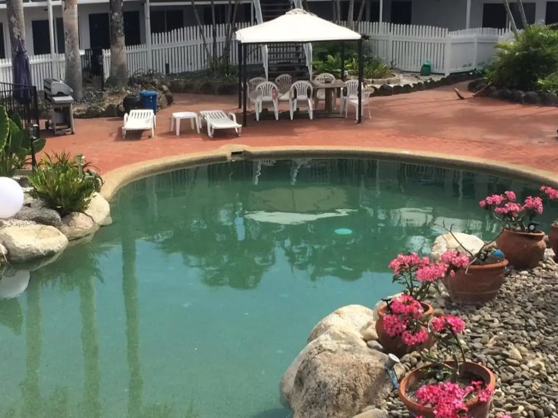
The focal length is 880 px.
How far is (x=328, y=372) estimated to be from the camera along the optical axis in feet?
23.3

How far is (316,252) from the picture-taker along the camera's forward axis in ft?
41.4

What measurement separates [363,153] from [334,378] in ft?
35.3

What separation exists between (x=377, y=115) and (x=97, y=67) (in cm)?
900

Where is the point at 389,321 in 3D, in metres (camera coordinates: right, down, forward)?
(0.88, 0.91, 7.19)

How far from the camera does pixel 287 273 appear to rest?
38.7 feet

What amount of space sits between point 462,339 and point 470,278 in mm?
1090

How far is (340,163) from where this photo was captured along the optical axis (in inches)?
693

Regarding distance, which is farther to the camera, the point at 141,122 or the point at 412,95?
the point at 412,95

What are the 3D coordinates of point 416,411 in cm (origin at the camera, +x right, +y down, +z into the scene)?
(99, 148, 652)

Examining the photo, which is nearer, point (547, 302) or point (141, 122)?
point (547, 302)

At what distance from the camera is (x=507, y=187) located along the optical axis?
51.1 feet

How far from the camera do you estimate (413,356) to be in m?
7.68

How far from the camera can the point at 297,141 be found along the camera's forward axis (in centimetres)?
1846

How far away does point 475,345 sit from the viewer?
309 inches

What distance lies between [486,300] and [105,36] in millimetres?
20465

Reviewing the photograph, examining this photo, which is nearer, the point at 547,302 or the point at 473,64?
the point at 547,302

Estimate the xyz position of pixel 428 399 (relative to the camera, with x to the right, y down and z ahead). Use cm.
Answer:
(87, 111, 524)

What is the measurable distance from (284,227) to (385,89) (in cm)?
1126

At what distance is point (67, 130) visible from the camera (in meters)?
19.4

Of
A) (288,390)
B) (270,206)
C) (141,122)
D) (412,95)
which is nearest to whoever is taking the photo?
(288,390)

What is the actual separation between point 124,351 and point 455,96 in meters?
16.2

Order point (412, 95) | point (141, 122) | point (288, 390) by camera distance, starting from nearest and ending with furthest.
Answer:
point (288, 390), point (141, 122), point (412, 95)
